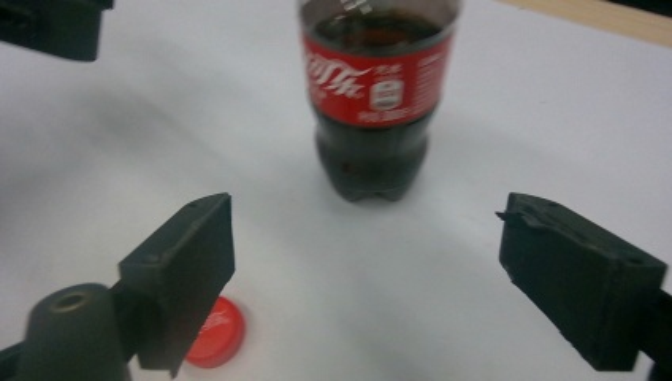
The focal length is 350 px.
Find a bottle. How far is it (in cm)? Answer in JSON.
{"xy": [376, 43], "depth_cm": 12.0}
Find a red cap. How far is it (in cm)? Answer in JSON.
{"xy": [217, 342], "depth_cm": 14.8}
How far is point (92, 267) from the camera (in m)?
0.185
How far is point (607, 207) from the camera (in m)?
0.186
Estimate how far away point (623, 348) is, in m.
0.065
